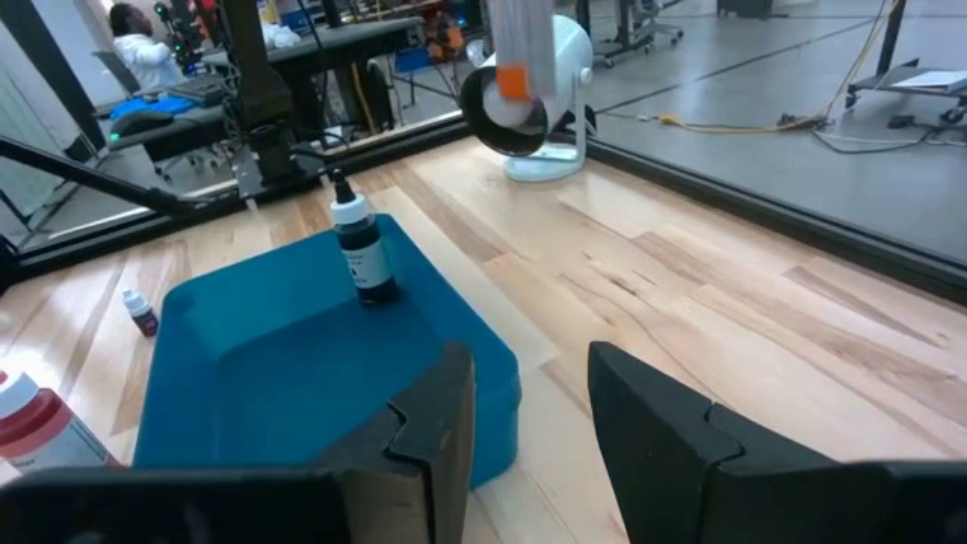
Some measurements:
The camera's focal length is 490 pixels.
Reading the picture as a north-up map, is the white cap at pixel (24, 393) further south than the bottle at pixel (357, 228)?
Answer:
yes
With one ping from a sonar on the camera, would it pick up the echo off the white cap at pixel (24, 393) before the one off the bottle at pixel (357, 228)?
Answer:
yes
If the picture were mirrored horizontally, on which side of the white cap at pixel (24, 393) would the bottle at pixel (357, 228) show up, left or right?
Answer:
left
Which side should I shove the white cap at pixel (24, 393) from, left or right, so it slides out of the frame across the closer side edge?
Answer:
right
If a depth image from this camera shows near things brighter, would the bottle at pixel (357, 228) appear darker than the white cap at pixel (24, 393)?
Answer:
yes
